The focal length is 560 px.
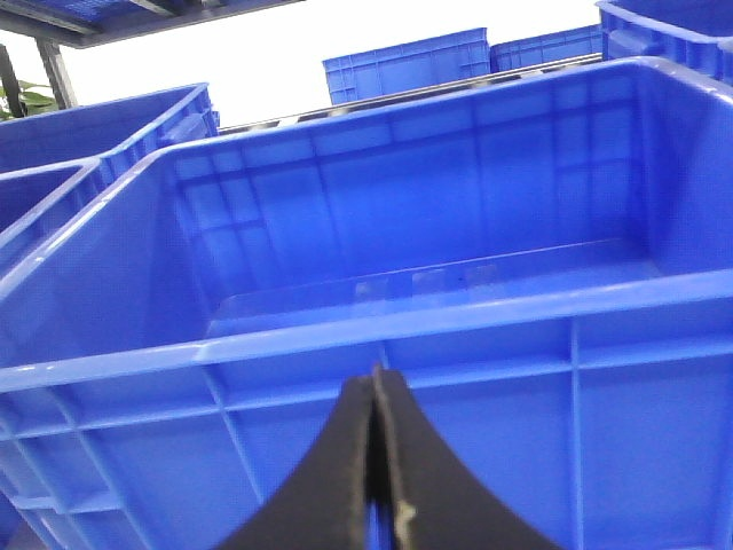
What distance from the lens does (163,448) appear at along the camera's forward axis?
0.243 meters

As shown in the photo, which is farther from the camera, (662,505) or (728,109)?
(728,109)

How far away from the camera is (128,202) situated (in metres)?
0.436

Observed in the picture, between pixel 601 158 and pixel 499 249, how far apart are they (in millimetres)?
117

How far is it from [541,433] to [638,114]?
331 mm

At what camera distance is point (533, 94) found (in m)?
0.463

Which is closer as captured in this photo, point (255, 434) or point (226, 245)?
point (255, 434)

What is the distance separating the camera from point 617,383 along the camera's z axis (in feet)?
0.706

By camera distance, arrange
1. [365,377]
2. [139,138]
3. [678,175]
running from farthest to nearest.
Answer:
[139,138] → [678,175] → [365,377]

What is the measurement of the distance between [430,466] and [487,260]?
1.541 feet

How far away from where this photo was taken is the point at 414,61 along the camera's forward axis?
1462 millimetres

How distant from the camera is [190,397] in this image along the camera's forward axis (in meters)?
0.227

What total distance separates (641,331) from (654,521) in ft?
0.357

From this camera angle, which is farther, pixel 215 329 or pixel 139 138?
pixel 139 138

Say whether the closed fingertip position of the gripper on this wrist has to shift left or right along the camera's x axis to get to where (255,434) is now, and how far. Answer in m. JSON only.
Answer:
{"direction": "left", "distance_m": 0.047}

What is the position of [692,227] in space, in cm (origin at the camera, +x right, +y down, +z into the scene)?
(23.0, -2.4, 39.8)

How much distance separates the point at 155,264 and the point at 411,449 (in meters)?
0.412

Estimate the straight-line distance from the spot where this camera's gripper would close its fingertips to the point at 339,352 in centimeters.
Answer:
9.5

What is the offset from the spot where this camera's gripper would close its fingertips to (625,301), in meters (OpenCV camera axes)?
(0.086, -0.018, 0.076)

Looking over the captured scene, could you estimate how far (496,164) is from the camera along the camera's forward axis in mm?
492

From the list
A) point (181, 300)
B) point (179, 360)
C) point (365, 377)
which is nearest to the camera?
point (365, 377)

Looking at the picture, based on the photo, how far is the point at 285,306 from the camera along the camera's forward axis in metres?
0.538

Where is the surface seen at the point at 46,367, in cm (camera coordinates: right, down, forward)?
(-12.6, 4.2, 22.7)

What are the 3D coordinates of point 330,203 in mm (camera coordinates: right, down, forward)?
(-30, -54, 517)

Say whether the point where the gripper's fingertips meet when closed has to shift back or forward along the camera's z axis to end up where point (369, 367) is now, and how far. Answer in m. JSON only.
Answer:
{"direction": "forward", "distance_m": 0.097}

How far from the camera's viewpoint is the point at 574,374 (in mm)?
211
